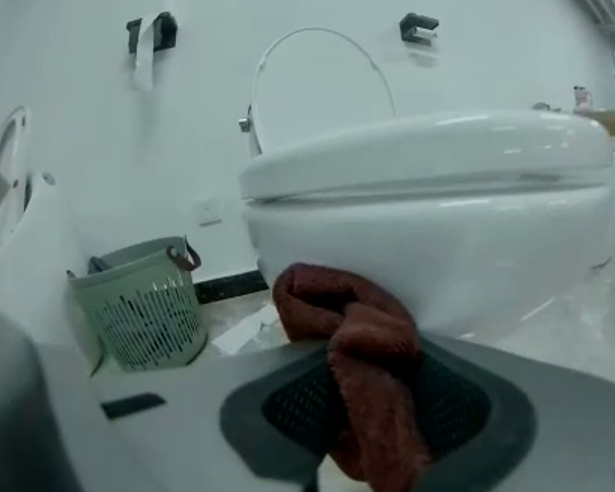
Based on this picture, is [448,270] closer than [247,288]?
Yes

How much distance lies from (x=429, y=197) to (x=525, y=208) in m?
0.04

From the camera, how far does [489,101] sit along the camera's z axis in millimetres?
834

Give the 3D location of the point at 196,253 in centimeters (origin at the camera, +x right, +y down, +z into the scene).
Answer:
(-32.2, 2.5, 66.9)

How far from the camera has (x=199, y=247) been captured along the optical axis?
2.971 ft

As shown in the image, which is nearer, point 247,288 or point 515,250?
point 515,250

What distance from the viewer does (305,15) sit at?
68.2 centimetres

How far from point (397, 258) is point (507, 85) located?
1654 mm

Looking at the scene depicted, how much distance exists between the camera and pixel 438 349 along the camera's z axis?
0.08m

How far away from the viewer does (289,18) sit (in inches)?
26.89

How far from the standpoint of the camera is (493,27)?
68.5 centimetres

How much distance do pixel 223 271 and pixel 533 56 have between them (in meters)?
2.36

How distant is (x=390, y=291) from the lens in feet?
0.32

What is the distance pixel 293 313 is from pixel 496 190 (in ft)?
0.35

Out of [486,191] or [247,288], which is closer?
[486,191]

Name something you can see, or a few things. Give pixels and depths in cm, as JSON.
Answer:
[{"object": "cloth", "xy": [343, 297], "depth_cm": 10.1}]

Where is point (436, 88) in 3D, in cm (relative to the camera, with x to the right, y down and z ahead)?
(57.5, -76.6, 80.5)

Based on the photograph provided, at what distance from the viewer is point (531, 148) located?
0.178 feet
